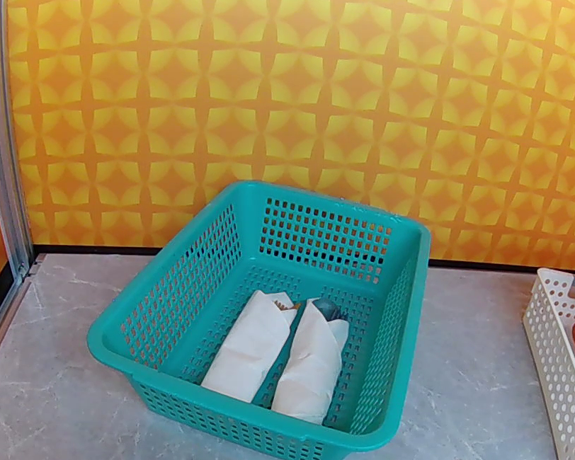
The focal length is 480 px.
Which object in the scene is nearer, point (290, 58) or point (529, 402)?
point (529, 402)

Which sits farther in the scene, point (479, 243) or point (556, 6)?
point (479, 243)

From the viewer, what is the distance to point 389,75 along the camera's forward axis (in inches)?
22.61

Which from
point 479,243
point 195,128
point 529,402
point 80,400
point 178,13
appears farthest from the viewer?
point 479,243

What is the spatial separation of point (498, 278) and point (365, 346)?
29.3 centimetres

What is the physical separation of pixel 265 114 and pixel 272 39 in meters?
0.099

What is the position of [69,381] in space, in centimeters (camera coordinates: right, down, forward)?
(-22.9, 15.3, 44.1)

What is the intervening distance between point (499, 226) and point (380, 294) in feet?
0.829

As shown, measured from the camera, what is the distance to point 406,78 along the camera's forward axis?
57.7cm

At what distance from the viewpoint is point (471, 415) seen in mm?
452

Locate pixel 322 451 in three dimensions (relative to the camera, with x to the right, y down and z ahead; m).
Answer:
(0.029, 0.175, 0.349)

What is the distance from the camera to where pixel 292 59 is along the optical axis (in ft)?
1.832

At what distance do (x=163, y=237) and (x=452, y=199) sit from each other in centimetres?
42.2

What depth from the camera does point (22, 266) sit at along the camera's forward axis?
63.6cm

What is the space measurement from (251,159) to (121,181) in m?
0.179

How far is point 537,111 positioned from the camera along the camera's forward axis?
1.974 ft

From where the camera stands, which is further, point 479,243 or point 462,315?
point 479,243

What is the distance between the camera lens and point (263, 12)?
0.525m

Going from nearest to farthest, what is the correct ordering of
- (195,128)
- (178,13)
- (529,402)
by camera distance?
(529,402)
(178,13)
(195,128)

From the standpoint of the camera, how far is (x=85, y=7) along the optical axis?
49.6 cm

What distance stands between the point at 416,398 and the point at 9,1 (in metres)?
0.690

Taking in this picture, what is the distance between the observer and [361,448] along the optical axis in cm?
29.8

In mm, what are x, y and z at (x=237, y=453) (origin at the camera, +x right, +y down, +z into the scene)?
(-45, 201, 395)
